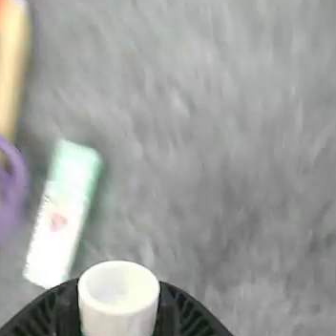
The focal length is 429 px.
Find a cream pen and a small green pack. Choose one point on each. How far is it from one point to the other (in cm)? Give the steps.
Cream pen: pixel (8, 67), depth ≈ 18.3 cm
Small green pack: pixel (61, 215), depth ≈ 18.4 cm
Gap in the image plane ≈ 6.6 cm
Depth gap = 18.4 − 18.3 = 0.1 cm
Distance = √(gap in the image plane² + depth gap²) = √(6.6² + 0.1²) = 6.6 cm
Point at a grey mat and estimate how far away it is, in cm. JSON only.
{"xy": [289, 138], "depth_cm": 19.6}
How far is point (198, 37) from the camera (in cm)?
19.0
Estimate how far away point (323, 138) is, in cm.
19.6
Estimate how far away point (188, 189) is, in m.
0.198
